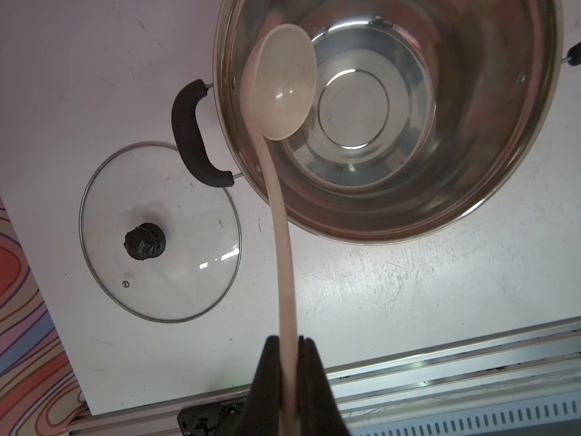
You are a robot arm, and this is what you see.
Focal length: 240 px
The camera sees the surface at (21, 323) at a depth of 402 mm.
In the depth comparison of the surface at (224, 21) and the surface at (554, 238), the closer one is the surface at (224, 21).
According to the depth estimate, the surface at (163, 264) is 366 mm from the camera.
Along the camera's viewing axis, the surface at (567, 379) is 321 mm out.
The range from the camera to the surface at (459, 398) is 342 mm.
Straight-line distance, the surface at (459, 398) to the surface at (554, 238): 235 mm.
